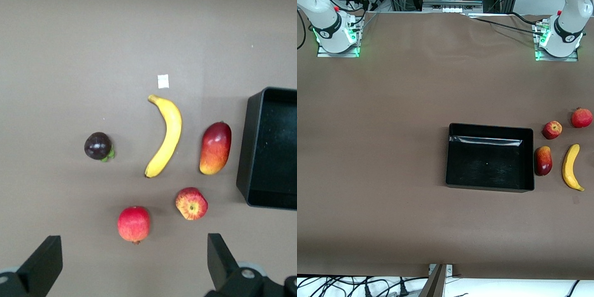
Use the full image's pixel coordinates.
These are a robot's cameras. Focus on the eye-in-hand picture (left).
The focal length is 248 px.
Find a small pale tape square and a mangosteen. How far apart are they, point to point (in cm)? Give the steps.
Small pale tape square: at (162, 81), depth ≈ 56.5 cm
Mangosteen: at (98, 146), depth ≈ 53.3 cm
Gap across the image ≈ 20.4 cm
Depth gap = 56.5 - 53.3 = 3.2 cm
Total distance = √(gap across the image² + depth gap²) = √(20.4² + 3.2²) = 20.6 cm
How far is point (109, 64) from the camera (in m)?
0.56
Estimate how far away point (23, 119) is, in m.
0.58
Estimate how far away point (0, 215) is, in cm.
62.0
